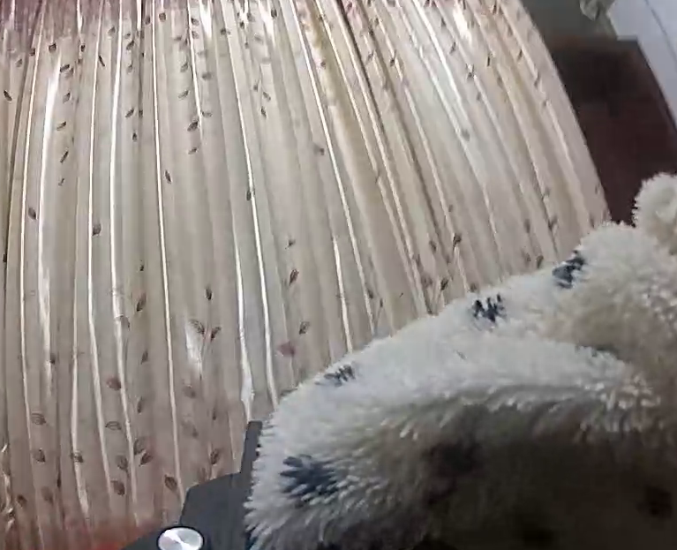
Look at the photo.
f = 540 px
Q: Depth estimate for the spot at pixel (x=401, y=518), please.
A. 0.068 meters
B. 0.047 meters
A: A. 0.068 meters
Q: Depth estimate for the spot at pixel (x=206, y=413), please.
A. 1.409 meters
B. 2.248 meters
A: A. 1.409 meters
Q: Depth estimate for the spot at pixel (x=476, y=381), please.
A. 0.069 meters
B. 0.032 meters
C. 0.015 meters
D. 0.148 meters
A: A. 0.069 meters
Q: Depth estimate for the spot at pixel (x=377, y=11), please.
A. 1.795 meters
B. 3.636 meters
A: A. 1.795 meters
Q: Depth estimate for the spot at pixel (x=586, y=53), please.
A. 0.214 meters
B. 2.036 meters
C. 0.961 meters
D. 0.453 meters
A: B. 2.036 meters
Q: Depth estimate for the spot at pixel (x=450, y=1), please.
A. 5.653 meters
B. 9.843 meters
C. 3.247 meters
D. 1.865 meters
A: D. 1.865 meters
